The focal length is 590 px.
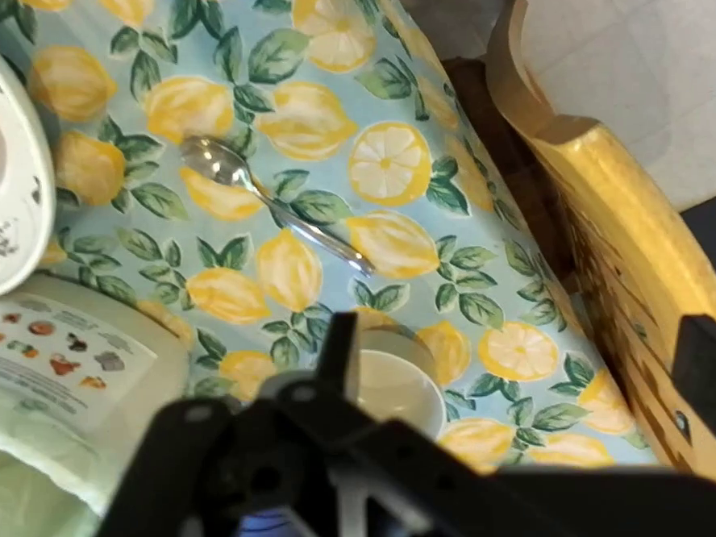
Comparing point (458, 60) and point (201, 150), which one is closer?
point (201, 150)

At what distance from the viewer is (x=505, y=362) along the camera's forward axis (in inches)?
23.62

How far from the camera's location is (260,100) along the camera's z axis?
521 millimetres

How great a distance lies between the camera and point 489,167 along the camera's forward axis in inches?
24.91

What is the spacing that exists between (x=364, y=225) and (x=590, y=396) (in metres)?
0.296

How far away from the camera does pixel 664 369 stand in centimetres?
47.3

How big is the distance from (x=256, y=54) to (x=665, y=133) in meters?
0.980

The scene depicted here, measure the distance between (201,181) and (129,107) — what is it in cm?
8.9

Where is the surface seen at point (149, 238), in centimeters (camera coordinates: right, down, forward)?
(-21.2, -3.1, 62.5)

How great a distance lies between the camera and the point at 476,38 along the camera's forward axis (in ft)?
3.820

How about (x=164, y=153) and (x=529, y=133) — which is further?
(x=164, y=153)

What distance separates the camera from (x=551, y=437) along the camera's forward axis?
0.639m

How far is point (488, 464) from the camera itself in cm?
67.9

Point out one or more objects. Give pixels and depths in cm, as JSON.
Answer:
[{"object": "blue cloth", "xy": [213, 241], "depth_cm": 60.7}, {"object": "spoon", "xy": [292, 221], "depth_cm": 57.2}, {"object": "white bowl", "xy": [23, 160], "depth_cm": 60.6}]

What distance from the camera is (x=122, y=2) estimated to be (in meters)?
0.512

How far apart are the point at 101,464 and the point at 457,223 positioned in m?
0.376

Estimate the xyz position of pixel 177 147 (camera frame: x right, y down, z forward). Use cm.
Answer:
(-16.6, -11.3, 56.4)

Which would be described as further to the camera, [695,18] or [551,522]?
[695,18]
